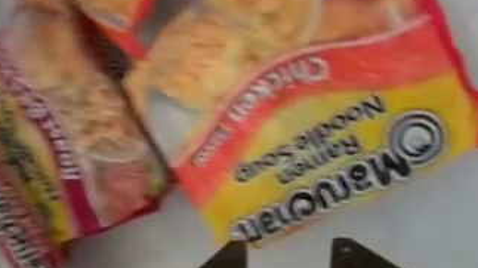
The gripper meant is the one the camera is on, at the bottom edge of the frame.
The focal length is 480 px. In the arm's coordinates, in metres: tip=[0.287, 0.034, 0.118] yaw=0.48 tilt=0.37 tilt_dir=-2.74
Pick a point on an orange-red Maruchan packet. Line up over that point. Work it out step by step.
Orange-red Maruchan packet: pixel (308, 99)
Where the gripper would land: (350, 151)
Gap right in the picture ~ -0.018 m
Gap up in the picture ~ 0.020 m
Picture right, in the arm's axes = (cos(yaw), sin(yaw)) = (cos(0.48), sin(0.48)) = (0.887, 0.462)
Picture up, in the arm's axes = (-sin(yaw), cos(yaw)) = (-0.462, 0.887)
Move = gap right * picture right + gap up * picture up = -0.018 * (0.887, 0.462) + 0.020 * (-0.462, 0.887) = (-0.025, 0.009) m
New position = tip + move = (0.287, 0.034) + (-0.025, 0.009) = (0.262, 0.043) m
Distance to move = sqrt((-0.025)**2 + 0.009**2) = 0.027 m
Lined up to begin with (within 0.02 m)? 0.027 >= 0.02, so no
